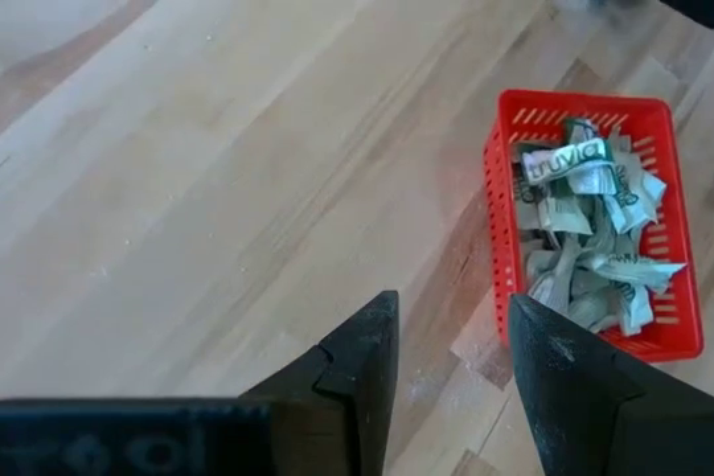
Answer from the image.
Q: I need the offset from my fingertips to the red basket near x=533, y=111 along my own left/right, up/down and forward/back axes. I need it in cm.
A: 5.5 centimeters right; 4.2 centimeters up; 16.5 centimeters forward
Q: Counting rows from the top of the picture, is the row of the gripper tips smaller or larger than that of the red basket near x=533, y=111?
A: larger
